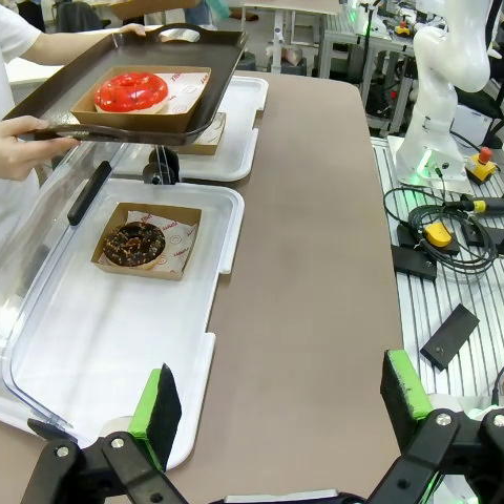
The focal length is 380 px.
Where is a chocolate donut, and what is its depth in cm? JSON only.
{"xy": [137, 244], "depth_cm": 55.1}
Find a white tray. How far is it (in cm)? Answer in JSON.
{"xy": [244, 99], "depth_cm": 89.9}
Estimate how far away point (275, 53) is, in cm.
208.9
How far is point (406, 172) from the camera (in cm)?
95.9
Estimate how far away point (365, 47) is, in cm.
191.4
